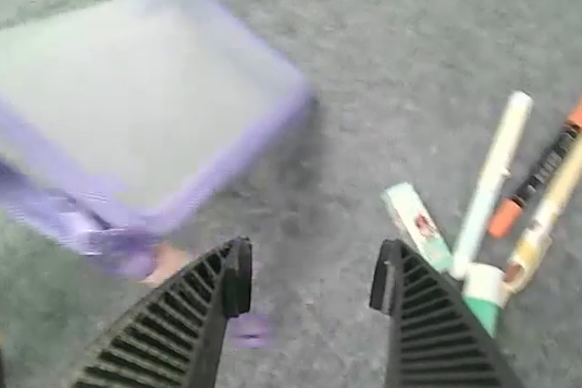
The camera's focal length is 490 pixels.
Q: A person stands opposite the camera, facing it. Is 'reach left from the small labelled block near 412,219' the right advice for getting the stationery?
A: yes
Q: If this photo were printed mirror-reversed across a two-page spread, which page would the stationery be on, left or right?
A: left
